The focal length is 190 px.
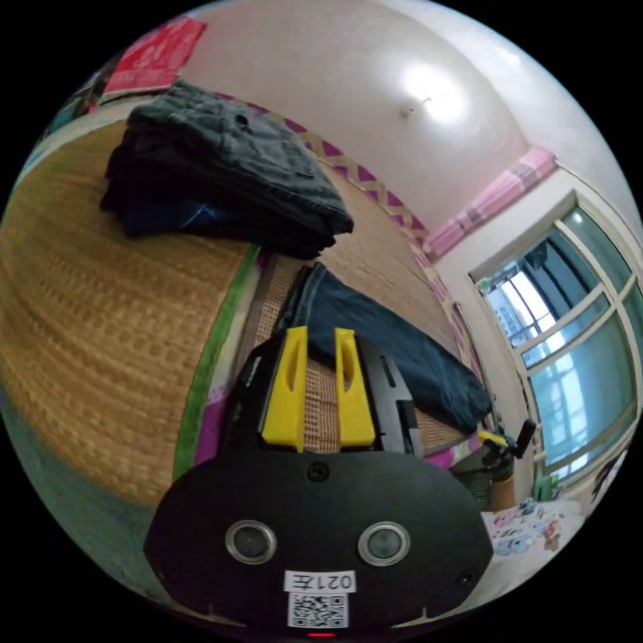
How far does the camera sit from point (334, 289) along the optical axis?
356 millimetres

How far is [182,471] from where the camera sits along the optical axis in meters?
0.100

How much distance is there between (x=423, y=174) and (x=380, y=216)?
3.121 feet

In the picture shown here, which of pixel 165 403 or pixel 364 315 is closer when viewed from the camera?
pixel 165 403

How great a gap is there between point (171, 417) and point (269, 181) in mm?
282

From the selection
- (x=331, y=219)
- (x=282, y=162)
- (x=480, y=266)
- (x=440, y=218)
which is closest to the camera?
(x=282, y=162)

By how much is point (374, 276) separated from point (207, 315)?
0.473 metres

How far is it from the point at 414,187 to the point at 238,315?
220.0 centimetres

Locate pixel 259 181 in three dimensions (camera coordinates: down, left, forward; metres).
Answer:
(-0.181, 0.081, 0.188)

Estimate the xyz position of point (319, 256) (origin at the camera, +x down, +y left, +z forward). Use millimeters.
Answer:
(-156, 10, 407)

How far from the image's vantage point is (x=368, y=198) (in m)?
1.463

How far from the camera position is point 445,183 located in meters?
1.390

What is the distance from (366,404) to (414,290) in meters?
0.784

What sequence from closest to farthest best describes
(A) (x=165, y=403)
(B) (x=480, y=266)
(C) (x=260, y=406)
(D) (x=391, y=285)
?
(C) (x=260, y=406) → (A) (x=165, y=403) → (D) (x=391, y=285) → (B) (x=480, y=266)

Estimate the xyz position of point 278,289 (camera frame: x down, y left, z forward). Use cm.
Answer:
(-5.8, 6.9, 28.2)

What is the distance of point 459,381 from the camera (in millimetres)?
618

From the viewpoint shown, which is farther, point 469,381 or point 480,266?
point 480,266

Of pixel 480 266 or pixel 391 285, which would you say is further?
pixel 480 266

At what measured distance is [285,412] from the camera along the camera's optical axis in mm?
70

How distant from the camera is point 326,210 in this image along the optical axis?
11.38 inches

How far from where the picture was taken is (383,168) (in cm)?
142.0

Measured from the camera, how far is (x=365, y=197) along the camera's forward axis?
1.365 meters

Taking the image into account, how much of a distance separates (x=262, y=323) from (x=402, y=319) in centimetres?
39.7
